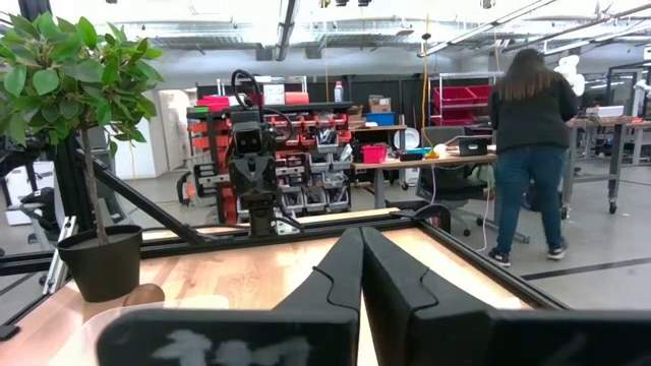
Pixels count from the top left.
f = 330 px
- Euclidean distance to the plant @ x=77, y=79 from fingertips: 0.440 meters
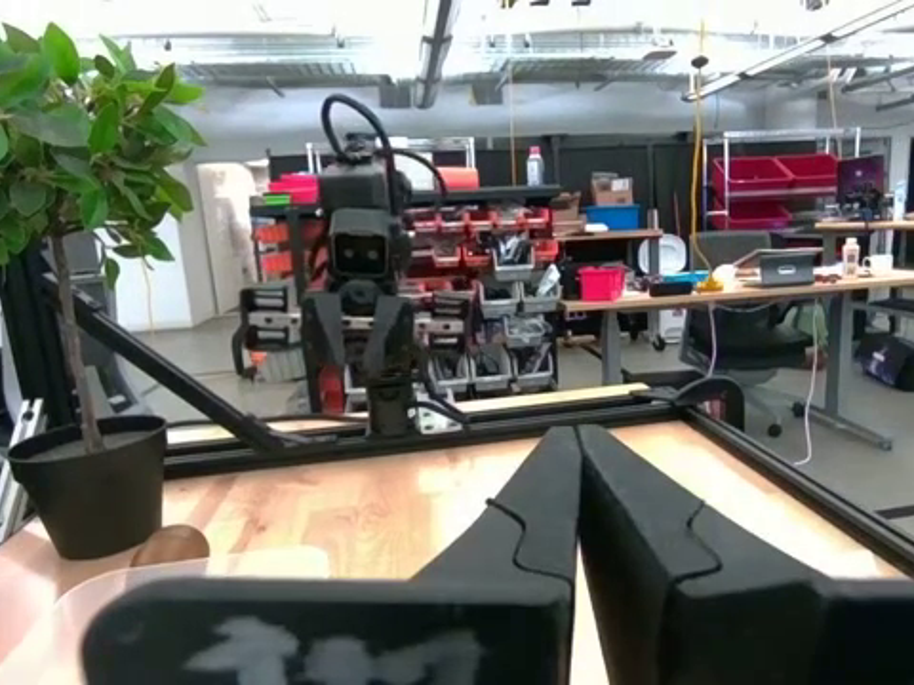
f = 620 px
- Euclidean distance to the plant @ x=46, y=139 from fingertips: 0.440 meters
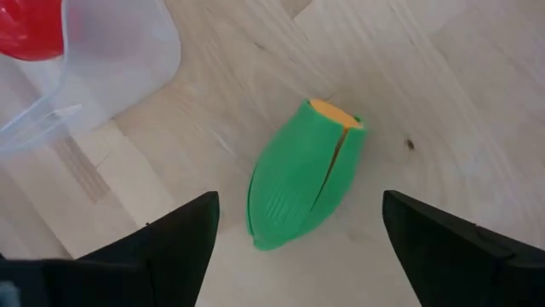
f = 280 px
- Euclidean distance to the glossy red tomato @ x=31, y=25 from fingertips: 0.167 meters
